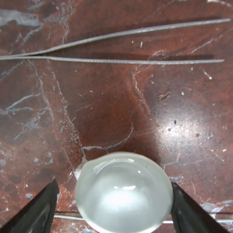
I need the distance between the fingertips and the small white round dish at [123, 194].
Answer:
Roughly 0.9cm.
